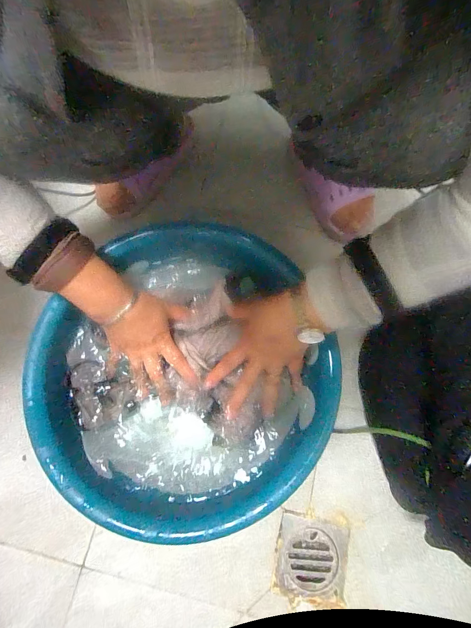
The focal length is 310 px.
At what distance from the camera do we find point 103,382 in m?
0.427

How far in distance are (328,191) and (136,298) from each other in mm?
376

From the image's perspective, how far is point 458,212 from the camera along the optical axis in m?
0.230

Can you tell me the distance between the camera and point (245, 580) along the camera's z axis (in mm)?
436

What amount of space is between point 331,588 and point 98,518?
1.096 feet

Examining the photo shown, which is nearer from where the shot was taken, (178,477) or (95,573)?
(178,477)

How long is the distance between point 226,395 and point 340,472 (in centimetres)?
21.7

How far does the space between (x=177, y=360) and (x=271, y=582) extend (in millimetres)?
333

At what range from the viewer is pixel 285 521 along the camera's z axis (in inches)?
17.90

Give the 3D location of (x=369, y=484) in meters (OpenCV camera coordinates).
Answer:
(0.196, 0.251, 0.460)

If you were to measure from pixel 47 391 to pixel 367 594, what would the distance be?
1.652 feet

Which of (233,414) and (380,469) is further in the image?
(380,469)

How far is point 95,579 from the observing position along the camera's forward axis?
432 millimetres

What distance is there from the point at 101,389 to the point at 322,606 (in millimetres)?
419

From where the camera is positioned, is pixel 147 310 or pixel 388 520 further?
pixel 388 520

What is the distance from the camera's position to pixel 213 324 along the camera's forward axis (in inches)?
17.54

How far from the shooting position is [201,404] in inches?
16.53

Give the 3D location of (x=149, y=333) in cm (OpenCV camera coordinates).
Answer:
(-11.2, 2.6, 40.8)

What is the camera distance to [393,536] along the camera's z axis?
1.448 feet

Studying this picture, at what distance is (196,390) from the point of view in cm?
42.6

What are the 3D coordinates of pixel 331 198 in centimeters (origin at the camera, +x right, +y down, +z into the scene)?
(16.7, -19.9, 54.2)
